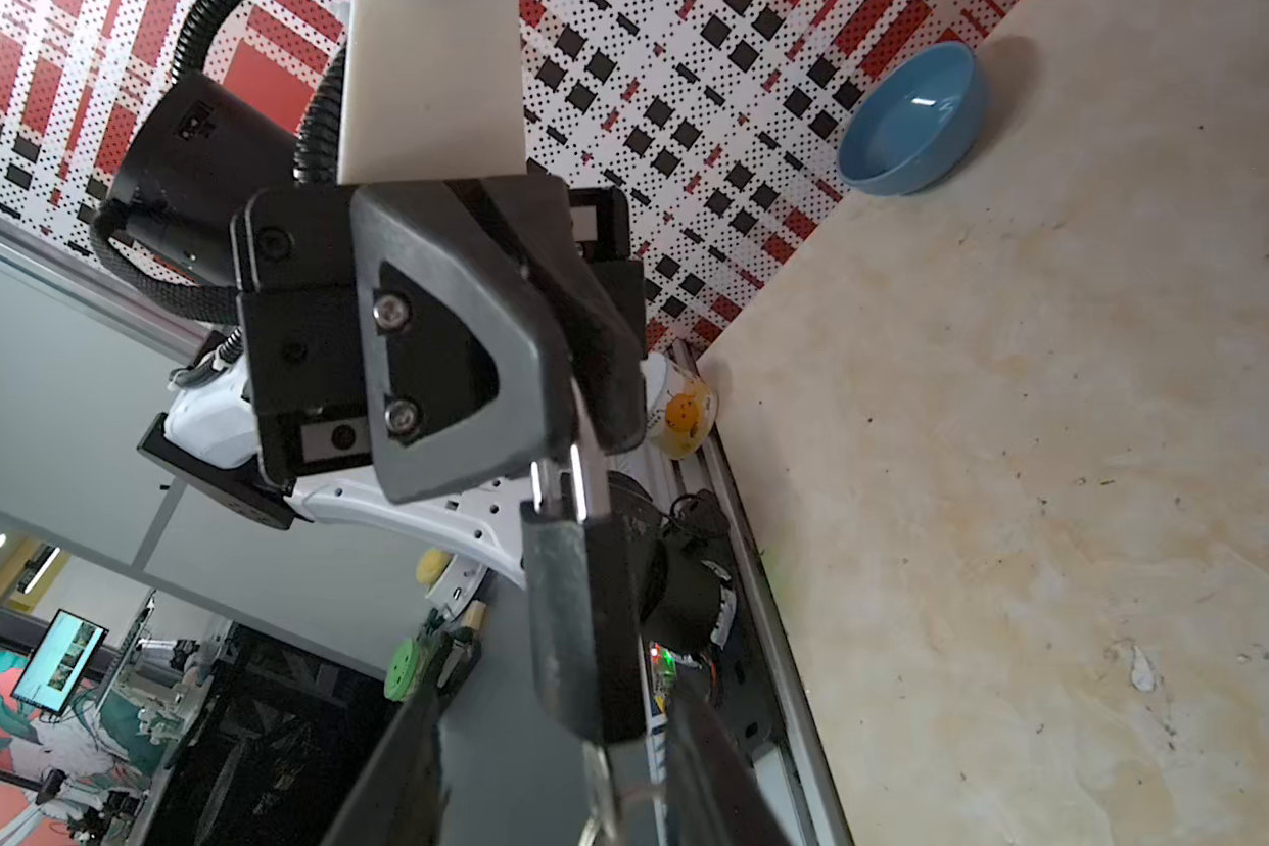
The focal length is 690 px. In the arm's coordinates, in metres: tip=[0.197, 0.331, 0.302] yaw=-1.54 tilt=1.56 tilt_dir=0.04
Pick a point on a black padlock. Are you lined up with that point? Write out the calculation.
Black padlock: pixel (583, 622)
Going straight down, the gripper lands at: (554, 742)
Offset right in the image ≈ 0.014 m
Offset up in the image ≈ 0.007 m
Image right, in the arm's axes = (cos(yaw), sin(yaw)) = (cos(-1.54), sin(-1.54)) = (0.031, -1.000)
Image up, in the arm's axes = (-sin(yaw), cos(yaw)) = (1.000, 0.031)
Move = offset right × image right + offset up × image up = 0.014 × (0.031, -1.000) + 0.007 × (1.000, 0.031) = (0.007, -0.014) m
Goal = tip + move = (0.197, 0.331) + (0.007, -0.014) = (0.204, 0.317) m
Length of the move = √(0.007² + (-0.014)²) = 0.016 m
Lined up (within 0.02 m)? 0.016 < 0.02, so yes
